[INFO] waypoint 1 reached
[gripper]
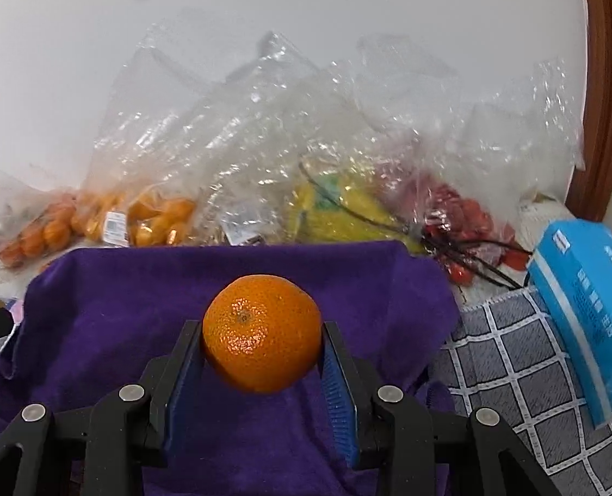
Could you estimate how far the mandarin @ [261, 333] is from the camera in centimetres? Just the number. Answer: 9.8
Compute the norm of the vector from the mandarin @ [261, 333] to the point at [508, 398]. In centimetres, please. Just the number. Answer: 19.1
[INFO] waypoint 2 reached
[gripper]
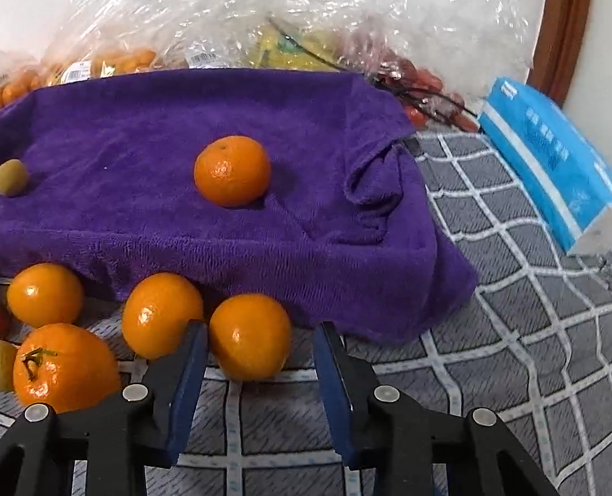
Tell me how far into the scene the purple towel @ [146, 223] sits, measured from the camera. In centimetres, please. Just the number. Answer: 16.8
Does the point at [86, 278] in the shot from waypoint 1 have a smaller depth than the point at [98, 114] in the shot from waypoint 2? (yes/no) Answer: no
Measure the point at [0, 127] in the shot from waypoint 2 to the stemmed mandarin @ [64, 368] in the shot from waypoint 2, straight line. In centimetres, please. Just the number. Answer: 26.0
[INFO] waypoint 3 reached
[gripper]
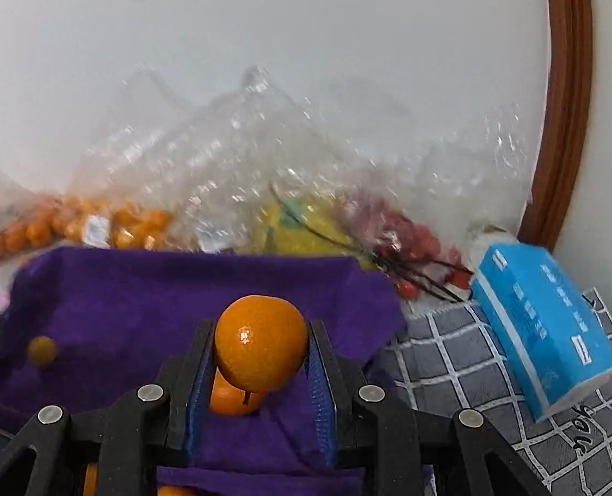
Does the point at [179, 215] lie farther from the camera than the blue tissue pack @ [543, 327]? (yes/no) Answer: yes
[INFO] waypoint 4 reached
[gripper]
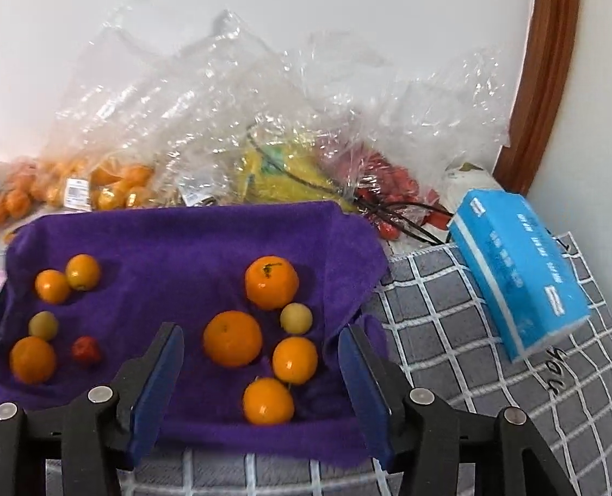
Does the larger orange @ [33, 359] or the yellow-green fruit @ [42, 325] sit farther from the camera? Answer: yellow-green fruit
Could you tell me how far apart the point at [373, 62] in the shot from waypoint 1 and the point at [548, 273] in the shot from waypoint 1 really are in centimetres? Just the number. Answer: 20.6
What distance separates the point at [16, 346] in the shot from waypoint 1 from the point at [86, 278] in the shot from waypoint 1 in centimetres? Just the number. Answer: 10.6
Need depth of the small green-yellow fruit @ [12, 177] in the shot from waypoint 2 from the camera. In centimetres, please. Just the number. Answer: 16.2
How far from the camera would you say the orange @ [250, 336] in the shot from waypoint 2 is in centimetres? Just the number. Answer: 10.9
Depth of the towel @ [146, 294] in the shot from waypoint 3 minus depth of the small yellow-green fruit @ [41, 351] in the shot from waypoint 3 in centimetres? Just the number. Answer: 9.8
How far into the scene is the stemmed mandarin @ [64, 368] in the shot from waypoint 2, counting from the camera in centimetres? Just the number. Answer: 8.3
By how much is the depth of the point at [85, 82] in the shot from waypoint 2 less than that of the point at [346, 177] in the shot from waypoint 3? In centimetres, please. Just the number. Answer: 10.7
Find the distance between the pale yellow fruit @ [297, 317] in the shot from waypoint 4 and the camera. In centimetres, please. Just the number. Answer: 24.7
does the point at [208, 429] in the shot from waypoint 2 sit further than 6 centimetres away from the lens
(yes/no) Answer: yes
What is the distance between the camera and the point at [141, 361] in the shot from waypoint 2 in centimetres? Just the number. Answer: 12.2
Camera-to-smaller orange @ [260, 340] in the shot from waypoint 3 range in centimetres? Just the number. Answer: 9.8
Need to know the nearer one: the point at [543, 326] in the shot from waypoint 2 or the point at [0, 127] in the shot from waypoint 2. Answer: point at [543, 326] in the shot from waypoint 2
